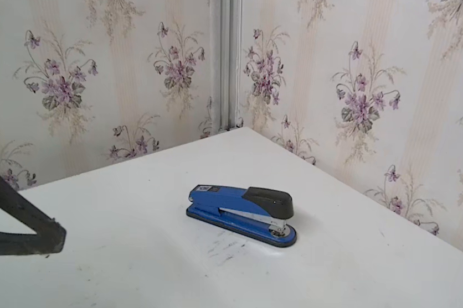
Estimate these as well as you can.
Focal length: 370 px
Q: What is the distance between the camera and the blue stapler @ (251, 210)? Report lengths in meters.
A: It's about 0.477 m away.
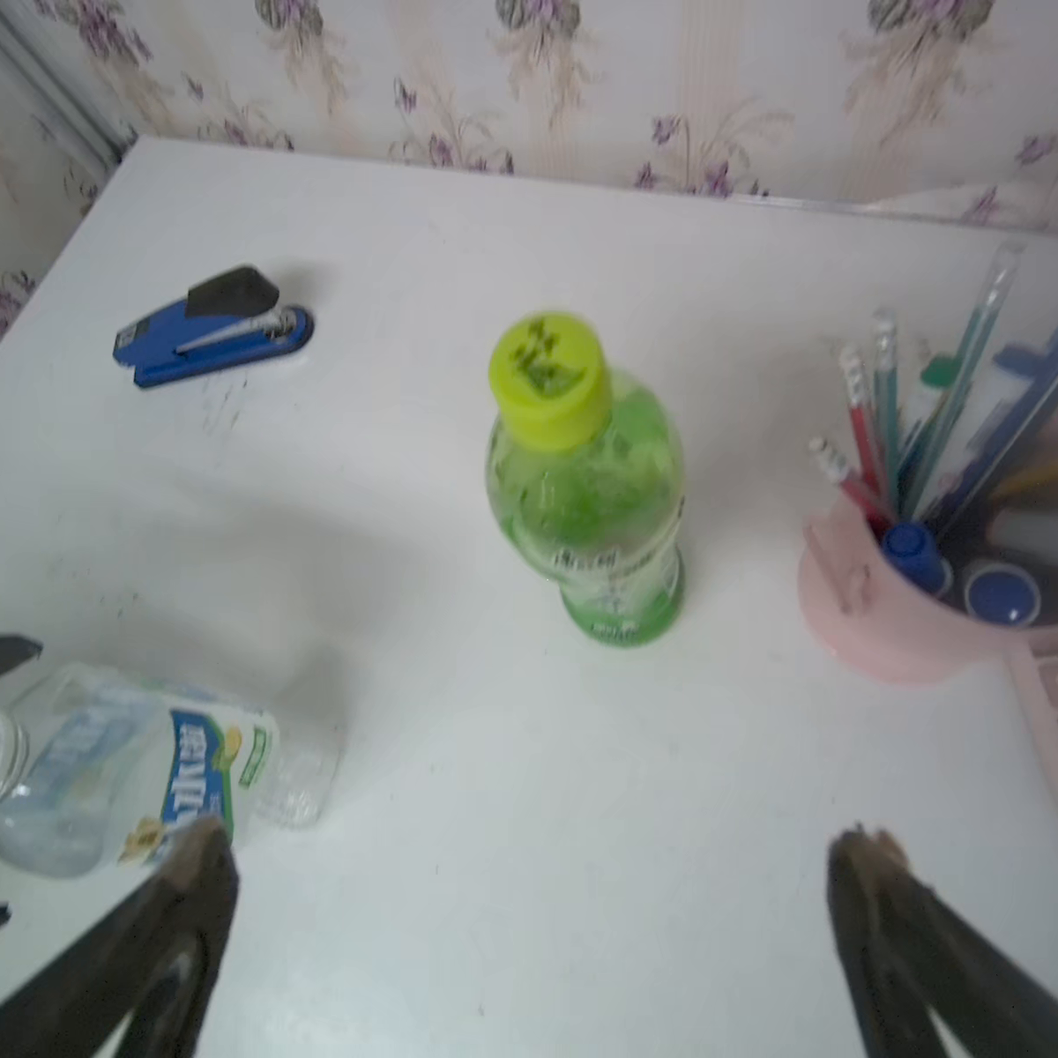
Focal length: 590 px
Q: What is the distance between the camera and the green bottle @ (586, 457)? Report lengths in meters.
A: It's about 0.194 m away.
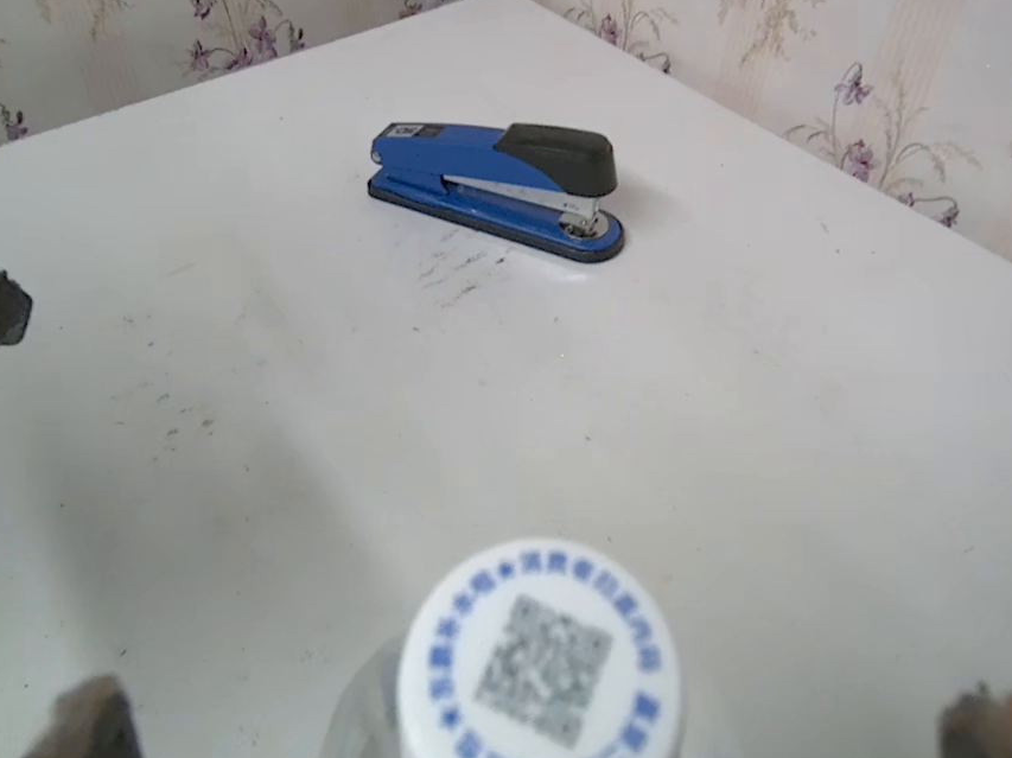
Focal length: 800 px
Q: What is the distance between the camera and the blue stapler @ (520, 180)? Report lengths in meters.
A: It's about 0.437 m away.
